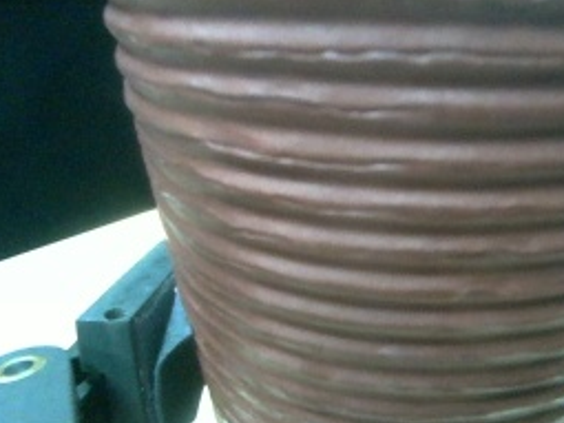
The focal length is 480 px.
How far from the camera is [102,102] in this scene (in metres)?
1.510

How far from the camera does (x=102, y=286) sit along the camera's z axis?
0.511 metres

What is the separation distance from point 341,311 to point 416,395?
13 millimetres

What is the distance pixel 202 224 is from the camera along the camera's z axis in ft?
0.171

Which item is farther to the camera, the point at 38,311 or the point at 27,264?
the point at 27,264

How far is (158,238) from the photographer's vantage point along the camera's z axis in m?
0.617

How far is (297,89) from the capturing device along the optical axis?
1.59 inches

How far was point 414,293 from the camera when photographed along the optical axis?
0.146 feet

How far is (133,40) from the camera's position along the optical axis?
0.160 ft

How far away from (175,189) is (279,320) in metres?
0.018

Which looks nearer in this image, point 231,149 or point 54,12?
point 231,149

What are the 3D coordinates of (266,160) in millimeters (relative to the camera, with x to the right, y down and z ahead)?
(-1, -5, 44)

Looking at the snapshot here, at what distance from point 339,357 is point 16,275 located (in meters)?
0.576

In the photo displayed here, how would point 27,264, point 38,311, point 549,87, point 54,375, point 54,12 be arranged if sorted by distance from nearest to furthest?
point 549,87 → point 54,375 → point 38,311 → point 27,264 → point 54,12

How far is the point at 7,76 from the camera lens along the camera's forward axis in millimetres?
1337

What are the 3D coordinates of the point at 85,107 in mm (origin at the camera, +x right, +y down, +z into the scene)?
(-558, -299, 1481)

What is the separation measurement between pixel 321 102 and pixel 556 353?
3.7 centimetres

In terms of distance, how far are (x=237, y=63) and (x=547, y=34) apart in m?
0.025

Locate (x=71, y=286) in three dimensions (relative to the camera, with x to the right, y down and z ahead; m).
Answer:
(-0.208, 0.076, 0.516)

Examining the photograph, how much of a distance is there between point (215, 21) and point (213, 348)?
0.128 feet

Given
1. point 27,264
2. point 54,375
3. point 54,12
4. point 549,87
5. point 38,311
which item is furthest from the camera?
point 54,12

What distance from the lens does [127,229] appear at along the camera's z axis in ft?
2.154

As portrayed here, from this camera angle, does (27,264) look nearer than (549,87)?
No
